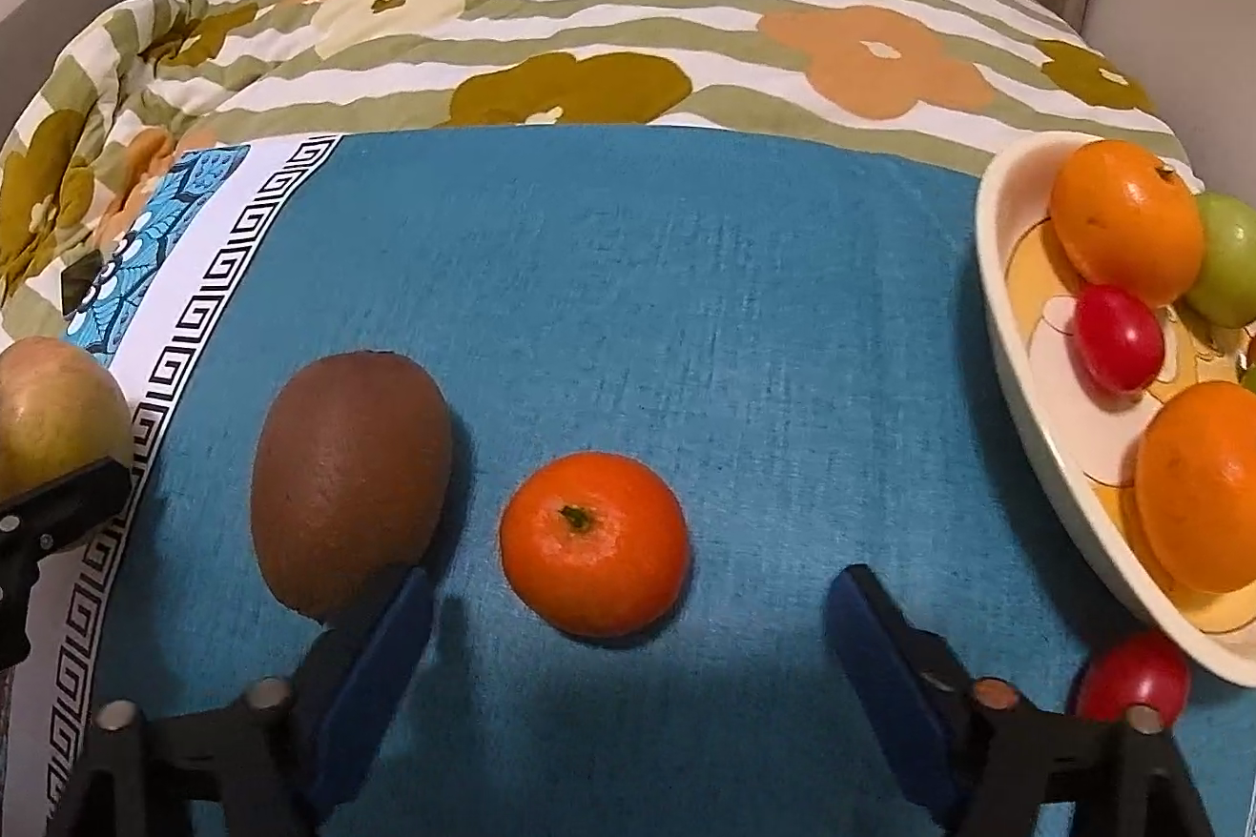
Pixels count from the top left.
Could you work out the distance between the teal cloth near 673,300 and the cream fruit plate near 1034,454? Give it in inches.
4.2
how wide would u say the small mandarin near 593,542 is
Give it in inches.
1.5
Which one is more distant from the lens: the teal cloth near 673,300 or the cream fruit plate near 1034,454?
teal cloth
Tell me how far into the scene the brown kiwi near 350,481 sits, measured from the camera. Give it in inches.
4.4
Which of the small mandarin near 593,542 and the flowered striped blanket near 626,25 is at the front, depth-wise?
small mandarin
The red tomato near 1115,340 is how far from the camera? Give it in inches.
4.7
